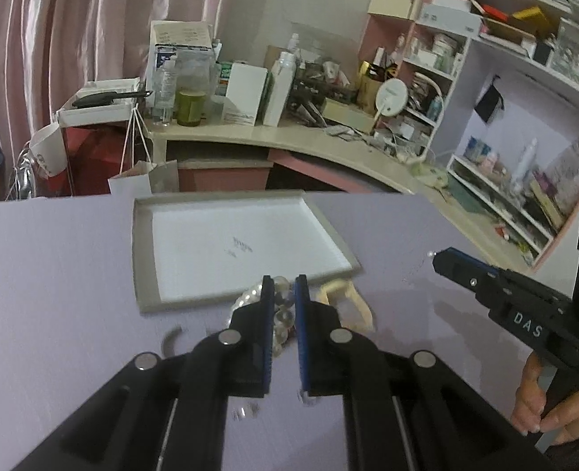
What's the 3D distance the spot at pixel (x=415, y=211) to the spot at pixel (x=296, y=242)? 37.7 cm
Of the two, the spot at pixel (x=296, y=242) and the spot at pixel (x=166, y=266), which one is farther back? the spot at pixel (x=296, y=242)
how far is it the spot at pixel (x=96, y=359) to the spot at pixel (x=473, y=264) 34.8 cm
the depth at the spot at pixel (x=402, y=105)? 90.9 cm
What's the distance from my viewpoint to the spot at pixel (x=415, y=211)? 63.5 cm
Is the spot at pixel (x=96, y=359) nearer the camera than the spot at pixel (x=473, y=264), or is it the reverse? the spot at pixel (x=473, y=264)
